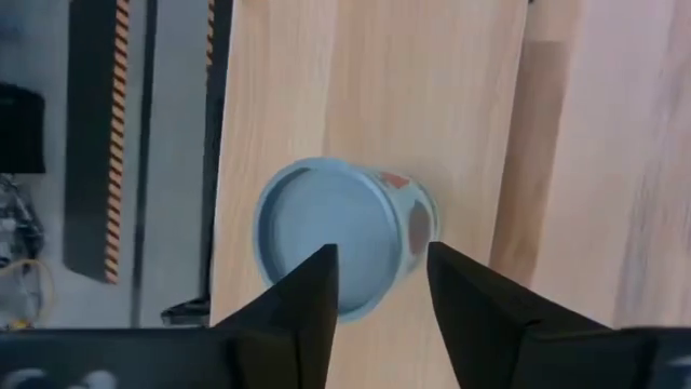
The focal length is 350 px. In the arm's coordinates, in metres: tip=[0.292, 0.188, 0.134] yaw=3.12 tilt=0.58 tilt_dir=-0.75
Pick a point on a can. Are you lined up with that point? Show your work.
Can: at (332, 201)
Spot straight below the gripper: (402, 250)
Gap right in the picture ≈ -0.029 m
Gap up in the picture ≈ 0.018 m
Picture right, in the arm's axes = (cos(yaw), sin(yaw)) = (cos(3.12), sin(3.12)) = (-1.000, 0.022)
Picture up, in the arm's axes = (-sin(yaw), cos(yaw)) = (-0.022, -1.000)
Move = gap right * picture right + gap up * picture up = -0.029 * (-1.000, 0.022) + 0.018 * (-0.022, -1.000) = (0.029, -0.019) m
Target = tip + move = (0.292, 0.188) + (0.029, -0.019) = (0.321, 0.169) m
Distance to move = sqrt(0.029^2 + (-0.019)^2) = 0.035 m
Lined up (within 0.02 m)? 0.035 >= 0.02, so no
